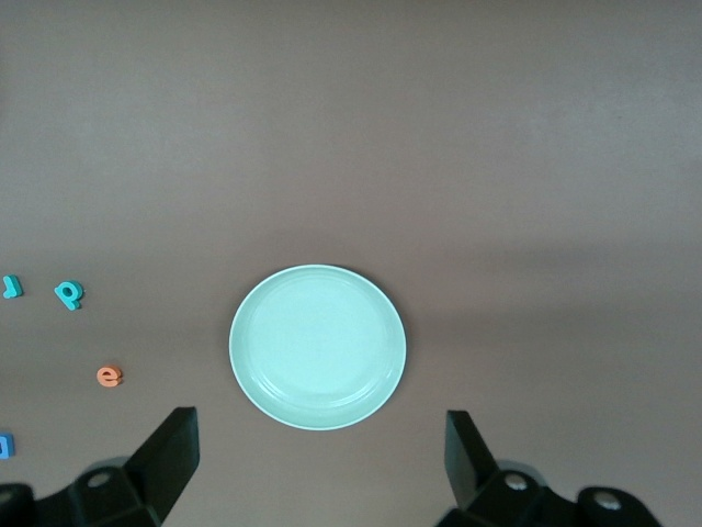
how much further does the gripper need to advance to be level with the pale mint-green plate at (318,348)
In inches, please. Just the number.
12.8
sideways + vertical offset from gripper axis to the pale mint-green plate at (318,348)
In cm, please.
left by 2.7 and down by 7.6
